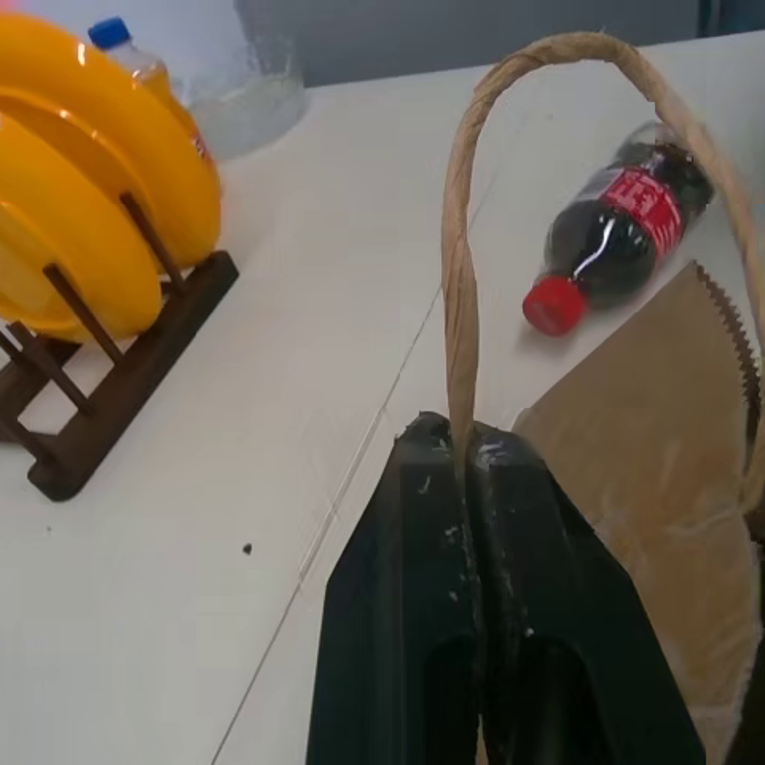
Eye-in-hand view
<question>If a sonar at the camera pinged, whose echo would come back first, the bag handle near (461, 290) or the red label near (635, 192)?</question>
<answer>the bag handle</answer>
<question>Moving the red label near (635, 192) away from the photo's centre by pushing: which side is the pusher on, right or left?</question>
<answer>left</answer>
<question>If the right half of the photo were blacked out, could you still see the red cap near (553, 303)?</question>
<answer>no</answer>
<question>Pulled directly away from the camera, would the bag handle near (461, 290) lead the way ahead of the red label near (635, 192)?</question>
<answer>no</answer>
